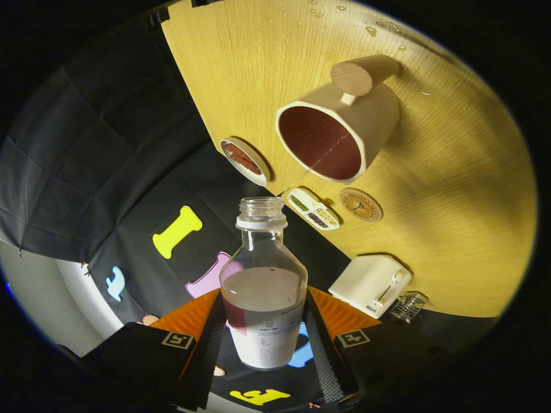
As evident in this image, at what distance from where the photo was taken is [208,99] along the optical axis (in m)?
0.41

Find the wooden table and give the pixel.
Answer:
(457,229)

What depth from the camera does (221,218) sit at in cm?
81.2

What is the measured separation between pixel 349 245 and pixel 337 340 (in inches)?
20.27

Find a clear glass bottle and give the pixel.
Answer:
(263, 292)

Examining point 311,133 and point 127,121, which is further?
point 127,121

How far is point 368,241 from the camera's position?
1.377 feet

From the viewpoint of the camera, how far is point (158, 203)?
87.5cm

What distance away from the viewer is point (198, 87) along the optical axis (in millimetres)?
379

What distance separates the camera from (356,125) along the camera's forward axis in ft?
0.28

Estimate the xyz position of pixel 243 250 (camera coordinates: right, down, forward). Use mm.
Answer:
(-20, 33, 117)

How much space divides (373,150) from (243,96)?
1.058 feet

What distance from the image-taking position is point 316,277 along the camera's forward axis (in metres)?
0.69

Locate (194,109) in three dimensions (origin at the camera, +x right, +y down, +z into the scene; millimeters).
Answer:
(-416, -588, 798)

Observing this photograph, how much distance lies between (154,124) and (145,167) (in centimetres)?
27.2

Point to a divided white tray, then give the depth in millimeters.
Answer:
[313,209], 498 millimeters

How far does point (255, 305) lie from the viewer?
0.10 meters

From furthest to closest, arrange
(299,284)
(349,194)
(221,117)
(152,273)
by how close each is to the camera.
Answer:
(152,273) → (221,117) → (349,194) → (299,284)

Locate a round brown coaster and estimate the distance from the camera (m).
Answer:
[361, 205], 0.318 m

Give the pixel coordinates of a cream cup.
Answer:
(340, 129)

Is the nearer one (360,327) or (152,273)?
(360,327)

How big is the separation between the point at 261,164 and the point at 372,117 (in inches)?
17.13

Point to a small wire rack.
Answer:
(407,306)
